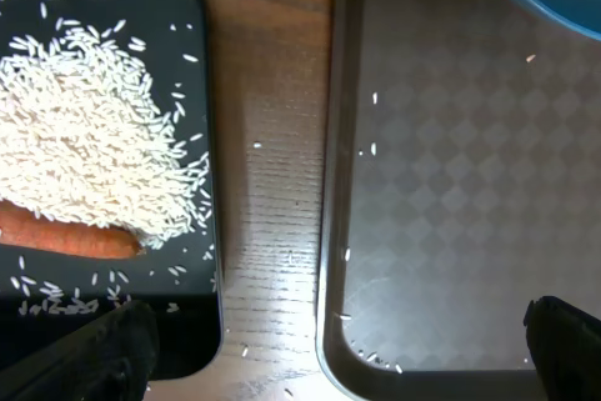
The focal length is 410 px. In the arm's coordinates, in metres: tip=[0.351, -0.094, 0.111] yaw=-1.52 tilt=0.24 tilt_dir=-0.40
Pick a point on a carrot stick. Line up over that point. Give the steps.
Carrot stick: pixel (36, 232)
Going straight down, the gripper lands at: (313, 187)
Offset right in the picture ≈ -0.127 m
Offset up in the picture ≈ -0.015 m
Picture right, in the arm's axes = (cos(yaw), sin(yaw)) = (cos(-1.52), sin(-1.52)) = (0.051, -0.999)
Picture up, in the arm's axes = (-sin(yaw), cos(yaw)) = (0.999, 0.051)
Move = offset right × picture right + offset up × picture up = -0.127 × (0.051, -0.999) + (-0.015) × (0.999, 0.051) = (-0.021, 0.126) m
Goal = tip + move = (0.351, -0.094) + (-0.021, 0.126) = (0.330, 0.032) m
Length of the move = √((-0.021)² + 0.126²) = 0.128 m
Already lined up (within 0.02 m)? 0.128 ≥ 0.02, so no
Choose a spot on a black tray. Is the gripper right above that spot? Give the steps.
Black tray: pixel (193, 289)
Going straight down, the gripper lands at: (313, 187)
Offset right in the picture ≈ -0.065 m
Offset up in the picture ≈ -0.055 m
Picture right, in the arm's axes = (cos(yaw), sin(yaw)) = (cos(-1.52), sin(-1.52)) = (0.051, -0.999)
Picture up, in the arm's axes = (-sin(yaw), cos(yaw)) = (0.999, 0.051)
Move = offset right × picture right + offset up × picture up = -0.065 × (0.051, -0.999) + (-0.055) × (0.999, 0.051) = (-0.058, 0.062) m
Goal = tip + move = (0.351, -0.094) + (-0.058, 0.062) = (0.293, -0.032) m
Length of the move = √((-0.058)² + 0.062²) = 0.085 m
Lined up (within 0.02 m)? 0.085 ≥ 0.02, so no
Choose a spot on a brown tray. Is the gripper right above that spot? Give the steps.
Brown tray: pixel (499, 201)
Going straight down, the gripper lands at: (313, 187)
Offset right in the picture ≈ 0.100 m
Offset up in the picture ≈ -0.008 m
Picture right, in the arm's axes = (cos(yaw), sin(yaw)) = (cos(-1.52), sin(-1.52)) = (0.051, -0.999)
Picture up, in the arm's axes = (-sin(yaw), cos(yaw)) = (0.999, 0.051)
Move = offset right × picture right + offset up × picture up = 0.100 × (0.051, -0.999) + (-0.008) × (0.999, 0.051) = (-0.003, -0.100) m
Goal = tip + move = (0.351, -0.094) + (-0.003, -0.100) = (0.348, -0.194) m
Length of the move = √((-0.003)² + (-0.100)²) = 0.100 m
Lined up (within 0.02 m)? 0.100 ≥ 0.02, so no
